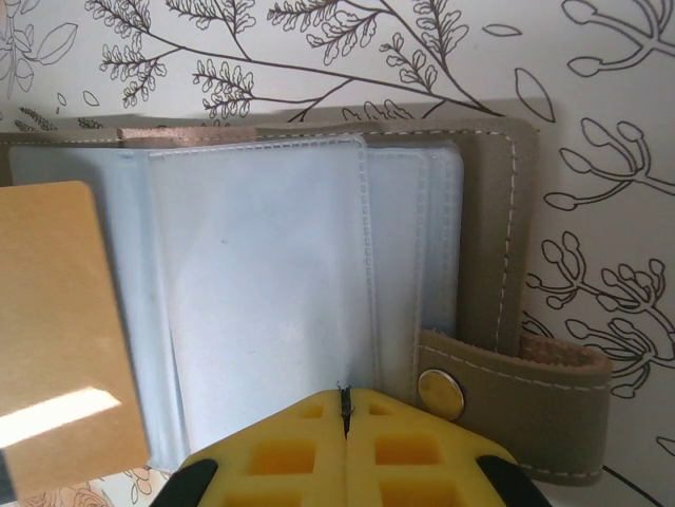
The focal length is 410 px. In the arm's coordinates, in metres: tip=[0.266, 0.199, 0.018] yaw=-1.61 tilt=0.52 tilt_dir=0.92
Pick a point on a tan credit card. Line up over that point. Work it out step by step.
Tan credit card: pixel (58, 327)
Spot straight below the gripper: (358, 396)
Offset right in the picture ≈ -0.072 m
Offset up in the picture ≈ 0.015 m
Picture right, in the arm's axes = (cos(yaw), sin(yaw)) = (cos(-1.61), sin(-1.61)) = (-0.039, -0.999)
Picture up, in the arm's axes = (-sin(yaw), cos(yaw)) = (0.999, -0.039)
Move = offset right * picture right + offset up * picture up = -0.072 * (-0.039, -0.999) + 0.015 * (0.999, -0.039) = (0.018, 0.071) m
Target = tip + move = (0.266, 0.199) + (0.018, 0.071) = (0.284, 0.270) m
Distance to move = sqrt(0.018^2 + 0.071^2) = 0.073 m
Lined up to begin with (within 0.02 m)? 0.073 >= 0.02, so no
